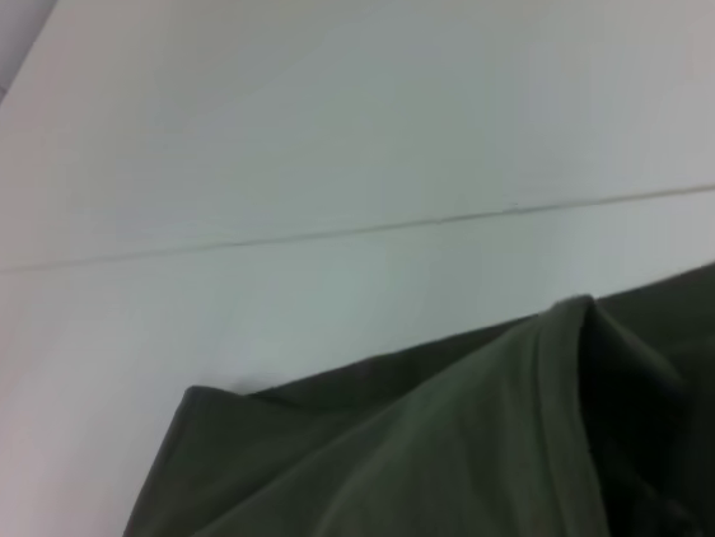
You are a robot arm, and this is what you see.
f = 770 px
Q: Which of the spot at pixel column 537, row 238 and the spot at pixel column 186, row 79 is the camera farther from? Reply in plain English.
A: It would be the spot at pixel column 186, row 79.
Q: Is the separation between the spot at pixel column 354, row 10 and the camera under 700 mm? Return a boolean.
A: true
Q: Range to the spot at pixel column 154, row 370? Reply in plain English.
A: It's roughly 439 mm from the lens.
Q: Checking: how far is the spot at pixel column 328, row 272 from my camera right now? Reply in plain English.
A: 405 mm from the camera.
